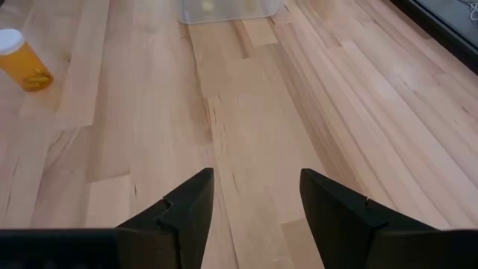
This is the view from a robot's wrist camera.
Input: Which direction, left or right, do you sweep the white cap near (12, 40) to get it closer to the gripper, as the camera sees it?
Output: right
Input: If the next step is grabbing the small bottle near (22, 66), which way, right or left in the camera image, should the gripper head?
Output: left
Input: From the camera's view, to sweep the small bottle near (22, 66) away from the gripper, do you sweep to the left?
Output: yes
